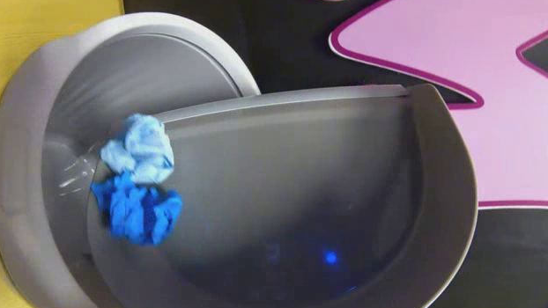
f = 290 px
- the point at column 345, row 197 z distance from camera: 152 mm
- estimated 3D distance, the point at column 305, row 130 to the point at column 399, row 242: 90 mm
- the point at column 399, row 242 range from camera: 135 mm
- real distance the point at column 362, row 209 to the point at column 317, row 151: 45 mm
- depth of the point at column 303, row 279: 135 mm
- range to the point at column 233, row 180: 162 mm
- estimated 3D distance, the point at column 345, row 197 to the point at column 233, row 180: 66 mm
